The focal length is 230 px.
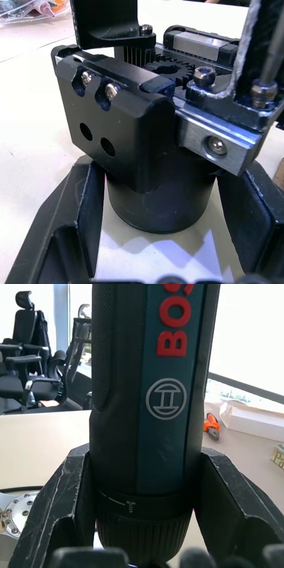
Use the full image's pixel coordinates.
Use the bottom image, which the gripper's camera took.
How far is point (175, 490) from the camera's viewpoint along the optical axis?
0.246 feet

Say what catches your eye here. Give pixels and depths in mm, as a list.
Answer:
- thick black cylindrical electric screwdriver (148,402): 63 mm

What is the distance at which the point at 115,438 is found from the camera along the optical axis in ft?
0.22

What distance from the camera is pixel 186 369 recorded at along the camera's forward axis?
64 millimetres

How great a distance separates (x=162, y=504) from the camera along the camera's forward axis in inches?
2.94

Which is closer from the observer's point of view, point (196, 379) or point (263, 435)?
point (196, 379)

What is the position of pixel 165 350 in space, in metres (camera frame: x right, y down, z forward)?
(0.006, -0.020, 0.061)

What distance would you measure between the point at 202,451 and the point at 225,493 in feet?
0.07

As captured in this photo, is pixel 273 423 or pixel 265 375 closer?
pixel 273 423

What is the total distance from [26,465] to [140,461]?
37.5cm

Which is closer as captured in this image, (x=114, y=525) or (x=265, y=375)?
(x=114, y=525)

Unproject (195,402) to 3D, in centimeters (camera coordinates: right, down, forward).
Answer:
(1.5, -0.7, 6.7)

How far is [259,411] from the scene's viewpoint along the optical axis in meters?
0.62

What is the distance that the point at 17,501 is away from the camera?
0.22 m

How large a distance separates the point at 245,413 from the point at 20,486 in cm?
55.2

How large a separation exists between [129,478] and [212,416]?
23.67 inches

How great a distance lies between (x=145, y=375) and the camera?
0.06m

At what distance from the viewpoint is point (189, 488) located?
0.259 ft
